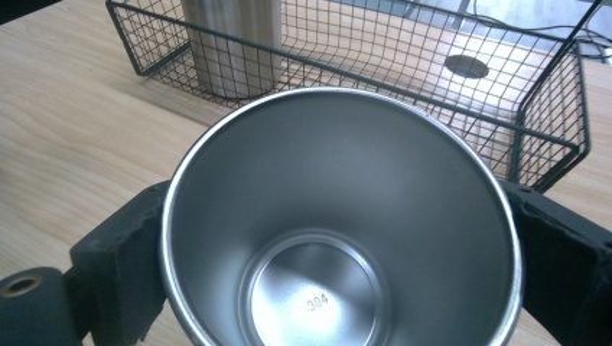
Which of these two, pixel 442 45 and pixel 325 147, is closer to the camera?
pixel 325 147

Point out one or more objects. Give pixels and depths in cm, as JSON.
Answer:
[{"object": "steel cup", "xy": [339, 222], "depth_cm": 11.6}]

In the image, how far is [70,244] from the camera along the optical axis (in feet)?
0.700

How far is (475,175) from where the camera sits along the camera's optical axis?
81 mm

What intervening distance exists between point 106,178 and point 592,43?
2300mm

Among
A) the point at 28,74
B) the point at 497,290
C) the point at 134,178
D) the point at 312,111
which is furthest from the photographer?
the point at 28,74

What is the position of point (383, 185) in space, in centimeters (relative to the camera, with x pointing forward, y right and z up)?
(10.0, 2.5, -0.4)

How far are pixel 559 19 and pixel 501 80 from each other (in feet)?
6.978

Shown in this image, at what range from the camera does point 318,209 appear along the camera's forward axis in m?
0.113

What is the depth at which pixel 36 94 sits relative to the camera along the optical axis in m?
0.314

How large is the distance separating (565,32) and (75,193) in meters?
2.355

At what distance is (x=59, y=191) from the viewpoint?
0.792 ft

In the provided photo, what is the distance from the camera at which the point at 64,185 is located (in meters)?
0.245

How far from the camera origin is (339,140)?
0.097m

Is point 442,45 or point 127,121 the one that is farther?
point 442,45

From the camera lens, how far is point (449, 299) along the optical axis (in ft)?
0.274

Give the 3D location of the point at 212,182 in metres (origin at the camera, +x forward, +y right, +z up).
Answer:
(0.084, -0.025, -0.002)

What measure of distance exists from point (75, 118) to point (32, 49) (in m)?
0.158
